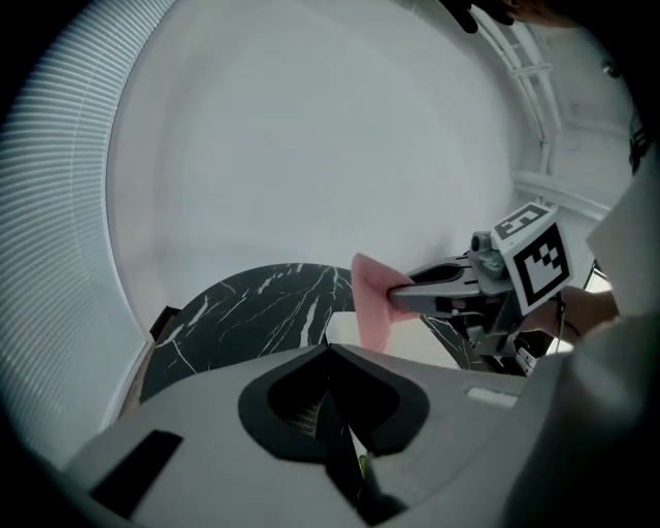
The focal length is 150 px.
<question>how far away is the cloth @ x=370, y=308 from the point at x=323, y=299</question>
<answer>251mm</answer>
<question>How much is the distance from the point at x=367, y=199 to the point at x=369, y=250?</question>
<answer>305mm</answer>
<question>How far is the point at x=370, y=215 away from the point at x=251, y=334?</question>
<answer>824mm</answer>
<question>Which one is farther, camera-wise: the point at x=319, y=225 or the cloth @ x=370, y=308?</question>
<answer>the point at x=319, y=225</answer>
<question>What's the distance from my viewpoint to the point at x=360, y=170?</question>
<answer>733mm</answer>
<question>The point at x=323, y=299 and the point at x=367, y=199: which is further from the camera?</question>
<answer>the point at x=367, y=199</answer>
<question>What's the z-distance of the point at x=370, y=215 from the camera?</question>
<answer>854mm</answer>
